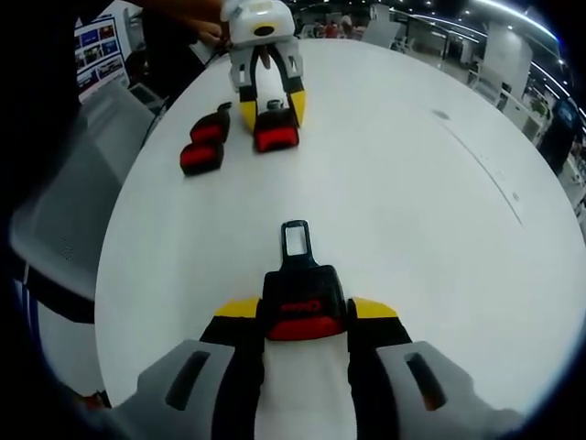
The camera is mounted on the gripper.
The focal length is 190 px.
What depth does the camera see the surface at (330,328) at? Approx. 9.7 centimeters
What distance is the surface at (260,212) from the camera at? Approx. 17.7 centimeters
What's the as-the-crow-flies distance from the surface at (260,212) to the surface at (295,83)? Approx. 17.7 centimeters
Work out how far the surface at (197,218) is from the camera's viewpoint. Approx. 17.9 centimeters
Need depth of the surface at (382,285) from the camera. Approx. 13.1 centimeters
